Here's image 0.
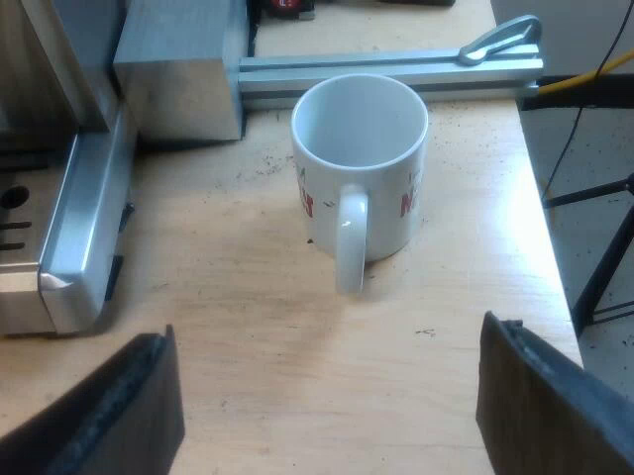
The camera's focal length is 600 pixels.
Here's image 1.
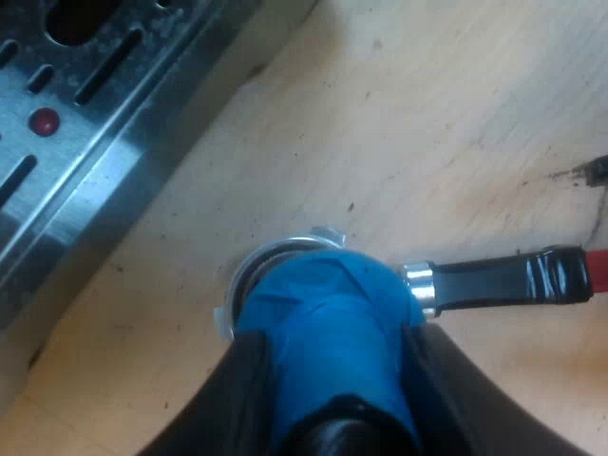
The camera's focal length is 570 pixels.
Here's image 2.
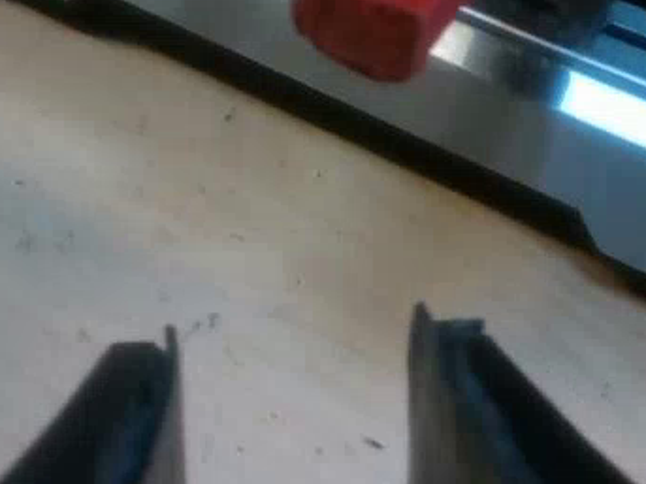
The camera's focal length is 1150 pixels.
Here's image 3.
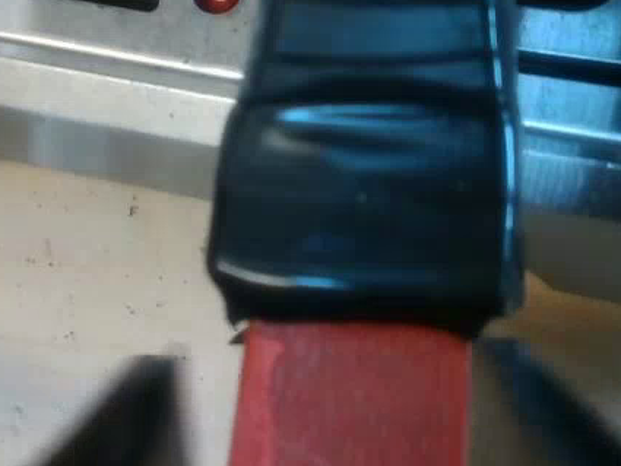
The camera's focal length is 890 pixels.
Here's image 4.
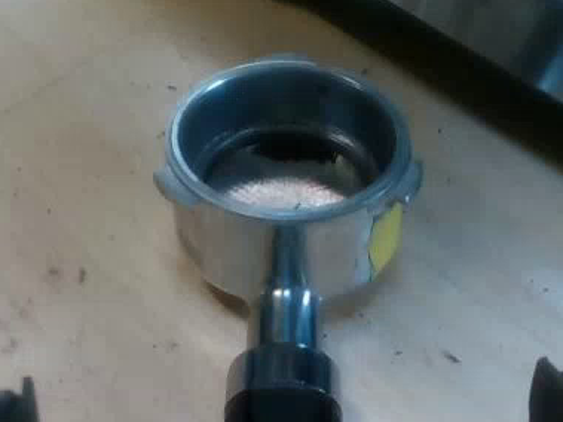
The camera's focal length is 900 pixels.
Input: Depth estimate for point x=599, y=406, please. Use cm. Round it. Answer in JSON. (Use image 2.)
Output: {"result_cm": 30}
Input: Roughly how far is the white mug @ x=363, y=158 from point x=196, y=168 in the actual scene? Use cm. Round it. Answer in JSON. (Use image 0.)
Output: {"result_cm": 13}
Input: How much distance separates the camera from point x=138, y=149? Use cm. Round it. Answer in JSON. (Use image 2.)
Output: {"result_cm": 33}
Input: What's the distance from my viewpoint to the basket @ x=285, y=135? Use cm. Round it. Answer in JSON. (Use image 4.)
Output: {"result_cm": 25}
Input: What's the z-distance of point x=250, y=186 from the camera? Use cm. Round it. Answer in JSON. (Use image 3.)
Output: {"result_cm": 8}
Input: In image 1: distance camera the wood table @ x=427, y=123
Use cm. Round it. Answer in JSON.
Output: {"result_cm": 29}
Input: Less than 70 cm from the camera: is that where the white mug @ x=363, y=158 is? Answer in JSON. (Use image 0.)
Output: {"result": true}
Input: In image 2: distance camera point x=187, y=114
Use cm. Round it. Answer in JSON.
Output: {"result_cm": 34}
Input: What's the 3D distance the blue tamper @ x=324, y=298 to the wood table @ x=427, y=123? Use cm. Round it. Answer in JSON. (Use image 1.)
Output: {"result_cm": 18}
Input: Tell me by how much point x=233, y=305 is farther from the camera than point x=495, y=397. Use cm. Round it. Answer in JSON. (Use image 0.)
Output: {"result_cm": 29}
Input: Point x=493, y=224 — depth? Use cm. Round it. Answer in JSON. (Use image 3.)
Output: {"result_cm": 8}
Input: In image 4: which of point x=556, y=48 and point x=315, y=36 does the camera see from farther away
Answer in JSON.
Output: {"result": "point x=315, y=36"}
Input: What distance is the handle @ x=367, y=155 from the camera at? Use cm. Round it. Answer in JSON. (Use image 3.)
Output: {"result_cm": 8}
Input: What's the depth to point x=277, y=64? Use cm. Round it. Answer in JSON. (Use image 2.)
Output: {"result_cm": 32}
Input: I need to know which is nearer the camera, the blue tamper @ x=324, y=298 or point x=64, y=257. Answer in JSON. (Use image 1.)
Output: {"result": "blue tamper @ x=324, y=298"}
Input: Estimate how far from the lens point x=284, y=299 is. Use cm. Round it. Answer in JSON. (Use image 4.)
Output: {"result_cm": 21}
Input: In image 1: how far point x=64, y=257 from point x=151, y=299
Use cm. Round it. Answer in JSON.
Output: {"result_cm": 6}
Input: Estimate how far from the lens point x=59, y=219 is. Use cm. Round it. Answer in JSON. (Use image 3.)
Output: {"result_cm": 25}
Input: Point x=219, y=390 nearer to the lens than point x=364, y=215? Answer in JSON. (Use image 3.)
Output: {"result": false}
